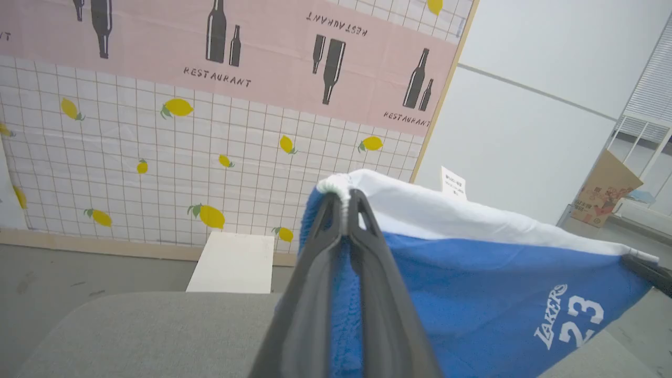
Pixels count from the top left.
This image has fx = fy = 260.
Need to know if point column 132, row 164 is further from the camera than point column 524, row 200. no
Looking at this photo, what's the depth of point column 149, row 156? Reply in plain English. The camera is 745 millimeters from point column 149, row 156.
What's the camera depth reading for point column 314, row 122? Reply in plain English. 798 millimeters from the camera.
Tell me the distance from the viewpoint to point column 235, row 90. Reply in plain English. Roughly 715 millimeters.
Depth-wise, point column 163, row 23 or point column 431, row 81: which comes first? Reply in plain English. point column 163, row 23
